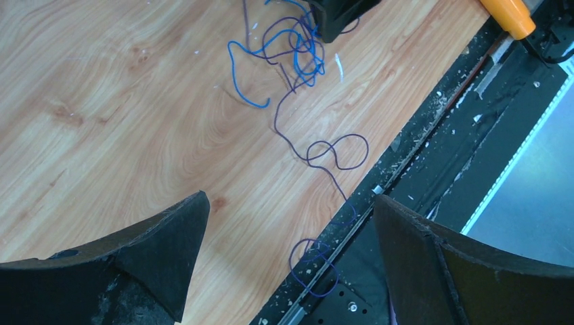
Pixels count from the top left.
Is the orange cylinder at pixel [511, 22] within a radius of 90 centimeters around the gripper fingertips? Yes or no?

Yes

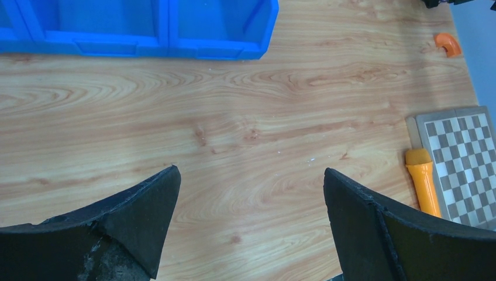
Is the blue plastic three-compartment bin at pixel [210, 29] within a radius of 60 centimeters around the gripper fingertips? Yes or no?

Yes

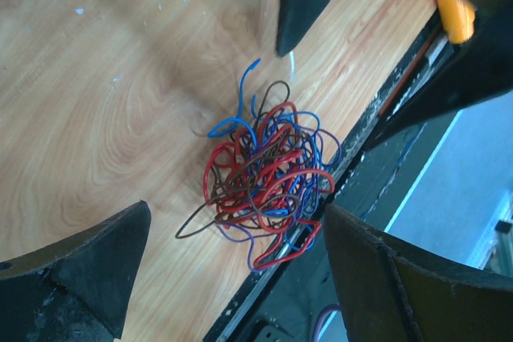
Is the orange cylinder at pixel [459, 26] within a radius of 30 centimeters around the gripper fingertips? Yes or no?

No

